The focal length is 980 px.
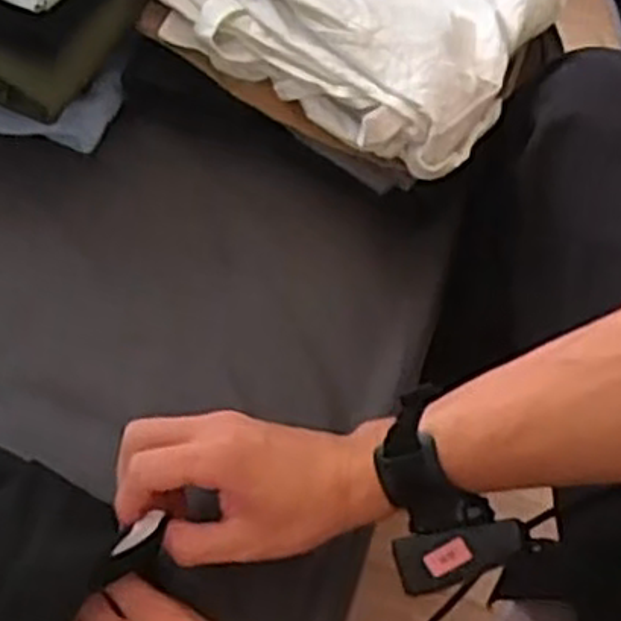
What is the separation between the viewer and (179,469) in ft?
1.70

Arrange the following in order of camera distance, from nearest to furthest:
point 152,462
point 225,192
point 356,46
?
point 152,462
point 356,46
point 225,192

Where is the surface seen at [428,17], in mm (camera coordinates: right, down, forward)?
(80, -200, 666)

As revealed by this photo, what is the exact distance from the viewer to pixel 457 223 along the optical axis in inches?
26.85

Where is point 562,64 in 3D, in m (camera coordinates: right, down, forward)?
(0.167, -0.164, 0.660)

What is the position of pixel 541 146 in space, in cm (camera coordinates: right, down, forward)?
(14.4, -10.3, 62.1)

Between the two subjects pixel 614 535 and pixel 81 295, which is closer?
pixel 614 535

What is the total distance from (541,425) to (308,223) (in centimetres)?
27.8

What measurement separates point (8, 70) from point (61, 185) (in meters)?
0.10

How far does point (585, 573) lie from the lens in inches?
22.41

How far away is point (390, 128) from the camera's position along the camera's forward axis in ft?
2.06

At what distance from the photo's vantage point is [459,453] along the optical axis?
506 millimetres

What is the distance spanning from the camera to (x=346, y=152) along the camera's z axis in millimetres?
697

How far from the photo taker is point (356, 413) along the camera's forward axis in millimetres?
653

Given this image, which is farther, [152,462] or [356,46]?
[356,46]

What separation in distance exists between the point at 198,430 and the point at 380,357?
0.587ft

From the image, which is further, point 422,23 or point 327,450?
point 422,23

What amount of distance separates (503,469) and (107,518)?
21.7 centimetres

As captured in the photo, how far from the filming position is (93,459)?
0.60 meters

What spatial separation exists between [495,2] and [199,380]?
33.8cm

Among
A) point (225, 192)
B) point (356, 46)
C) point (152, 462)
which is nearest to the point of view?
point (152, 462)

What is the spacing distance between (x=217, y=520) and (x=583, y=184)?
0.975ft

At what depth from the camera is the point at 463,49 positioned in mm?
652
